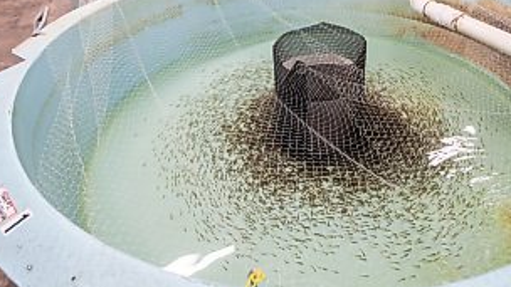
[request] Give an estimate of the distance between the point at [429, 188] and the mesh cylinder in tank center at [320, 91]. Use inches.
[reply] Around 16.3 in, point to point.
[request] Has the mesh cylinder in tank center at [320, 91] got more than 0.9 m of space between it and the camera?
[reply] yes
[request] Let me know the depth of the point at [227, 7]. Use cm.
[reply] Its depth is about 185.5 cm.
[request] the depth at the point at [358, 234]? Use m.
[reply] Roughly 1.119 m.
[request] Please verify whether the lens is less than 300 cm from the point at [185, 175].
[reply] yes
